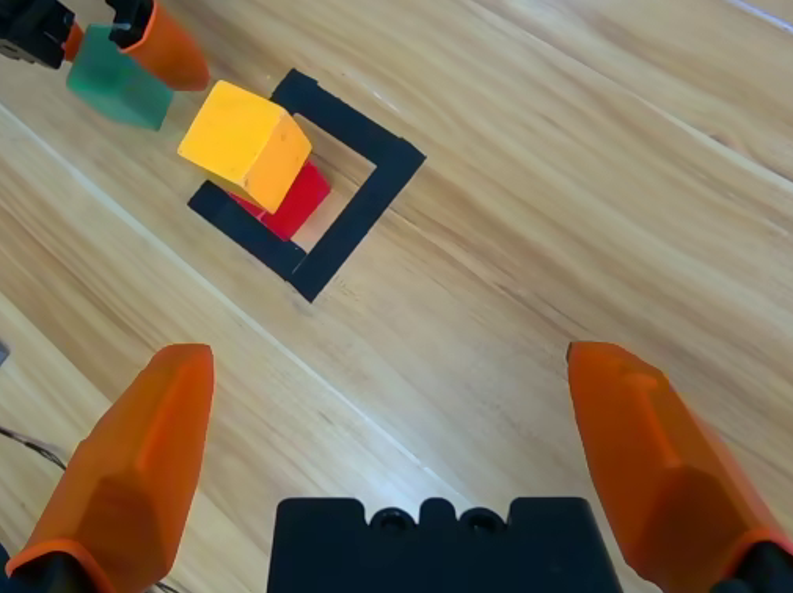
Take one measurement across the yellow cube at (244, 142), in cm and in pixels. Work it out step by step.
Physical size: about 5.4 cm
Edge pixels: (196, 114), (298, 174)
Apparent size = sqrt((298 - 196)^2 + (174 - 114)^2) = 118 px
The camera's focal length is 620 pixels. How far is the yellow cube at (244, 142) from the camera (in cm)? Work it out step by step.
Depth = focal length * physical size / apparent size = 620 * 5.4 / 118 = 28.4 cm
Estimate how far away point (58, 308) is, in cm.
37.8
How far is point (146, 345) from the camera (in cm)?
36.1
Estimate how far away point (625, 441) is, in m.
0.116
